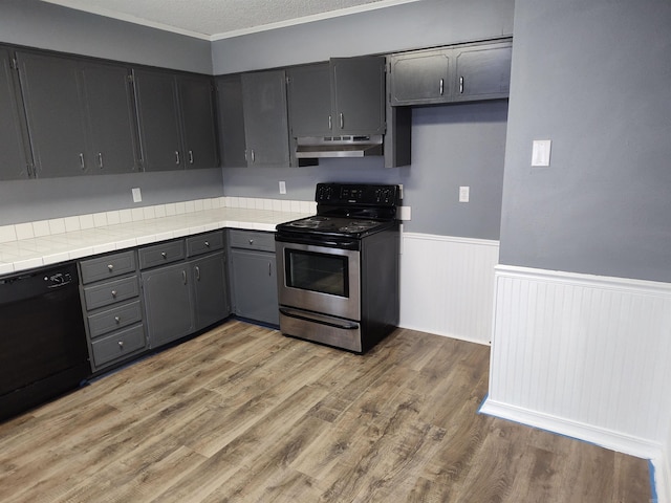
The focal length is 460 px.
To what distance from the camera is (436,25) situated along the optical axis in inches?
129

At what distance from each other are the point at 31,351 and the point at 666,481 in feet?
11.3

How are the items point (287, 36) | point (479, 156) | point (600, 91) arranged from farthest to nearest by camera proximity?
point (287, 36)
point (479, 156)
point (600, 91)

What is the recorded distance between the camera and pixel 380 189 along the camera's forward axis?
3773 mm

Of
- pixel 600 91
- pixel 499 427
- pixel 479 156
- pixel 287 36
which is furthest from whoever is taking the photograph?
pixel 287 36

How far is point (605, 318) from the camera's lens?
7.68ft

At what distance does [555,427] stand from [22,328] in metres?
3.14

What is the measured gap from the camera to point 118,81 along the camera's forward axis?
3535 millimetres

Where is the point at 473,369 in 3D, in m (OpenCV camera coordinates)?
(0.98, 0.84, 3.24)

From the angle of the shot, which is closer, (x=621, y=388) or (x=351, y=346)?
(x=621, y=388)

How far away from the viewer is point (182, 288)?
370 cm

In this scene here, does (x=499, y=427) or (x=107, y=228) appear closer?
(x=499, y=427)

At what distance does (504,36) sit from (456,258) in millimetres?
1596

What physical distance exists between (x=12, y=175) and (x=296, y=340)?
7.60 ft

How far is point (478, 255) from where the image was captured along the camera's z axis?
3518 mm

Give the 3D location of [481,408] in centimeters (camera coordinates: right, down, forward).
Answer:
(88, 95, 276)

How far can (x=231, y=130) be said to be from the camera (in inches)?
174

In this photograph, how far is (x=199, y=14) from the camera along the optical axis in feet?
11.9

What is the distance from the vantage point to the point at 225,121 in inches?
174

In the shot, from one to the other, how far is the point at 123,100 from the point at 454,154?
103 inches

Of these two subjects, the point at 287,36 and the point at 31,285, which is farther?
the point at 287,36

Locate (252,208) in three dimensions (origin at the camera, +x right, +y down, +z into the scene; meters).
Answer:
(-0.86, -0.45, 4.69)

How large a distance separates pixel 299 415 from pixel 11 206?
248 centimetres
